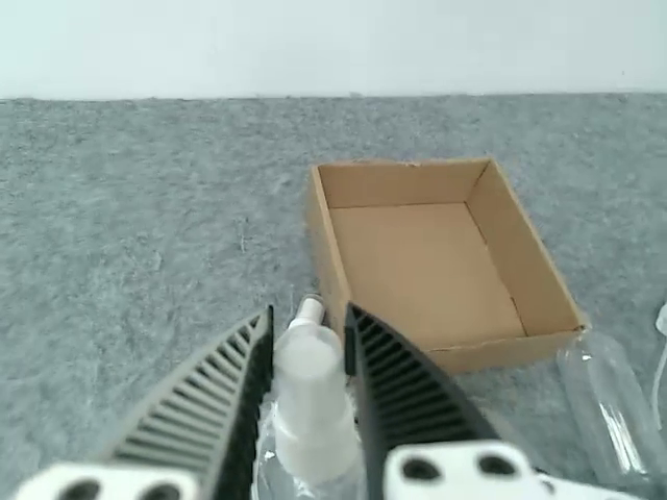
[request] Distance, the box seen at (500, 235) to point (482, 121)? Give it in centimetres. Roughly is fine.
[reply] 19 cm.
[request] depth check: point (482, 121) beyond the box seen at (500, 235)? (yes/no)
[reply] Yes.
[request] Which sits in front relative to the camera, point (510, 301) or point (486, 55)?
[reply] Point (510, 301).
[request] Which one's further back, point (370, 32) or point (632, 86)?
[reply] Point (632, 86).
